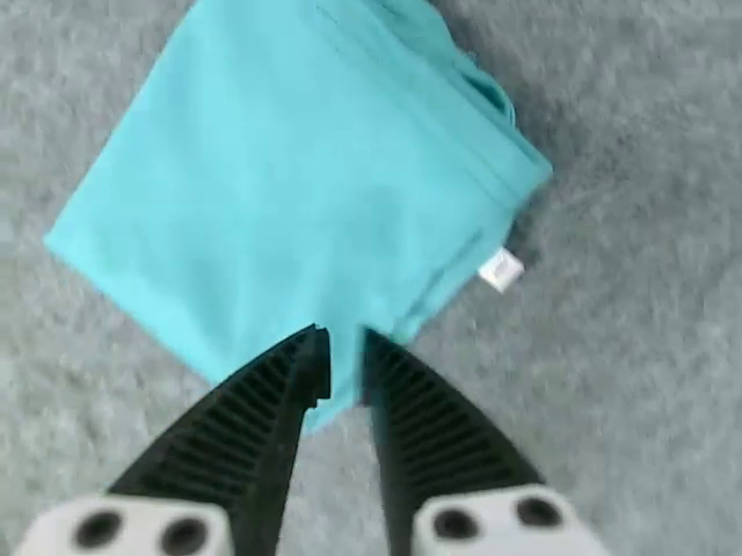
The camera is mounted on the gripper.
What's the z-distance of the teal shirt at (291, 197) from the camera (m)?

Somewhere near 0.201 m.

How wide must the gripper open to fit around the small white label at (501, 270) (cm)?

Roughly 1.4 cm.

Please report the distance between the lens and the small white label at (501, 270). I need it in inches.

The small white label at (501, 270) sits about 8.1 in away.

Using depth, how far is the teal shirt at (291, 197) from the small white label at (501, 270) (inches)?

roughly 3.4 in

